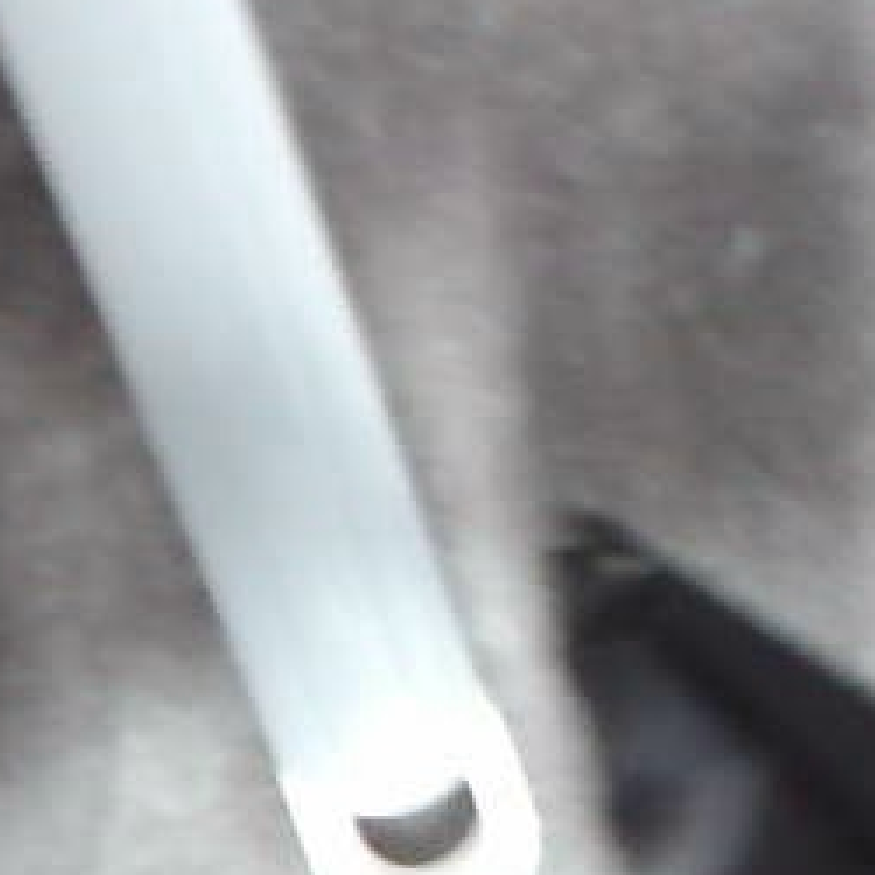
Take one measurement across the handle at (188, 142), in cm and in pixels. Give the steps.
Real size ~ 2.0 cm
Opposite edges: (54, 195), (283, 106)
Apparent size = sqrt((283 - 54)**2 + (195 - 106)**2) = 246 px
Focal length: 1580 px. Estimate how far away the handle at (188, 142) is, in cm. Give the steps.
Depth = focal length * real size / apparent size = 1580 * 2.0 / 246 = 12.8 cm
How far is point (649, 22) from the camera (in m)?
0.144
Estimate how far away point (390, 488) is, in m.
0.132
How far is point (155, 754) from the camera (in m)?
0.141
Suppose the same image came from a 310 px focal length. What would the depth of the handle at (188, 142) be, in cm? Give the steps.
Depth = focal length * real size / apparent size = 310 * 2.0 / 246 = 2.5 cm
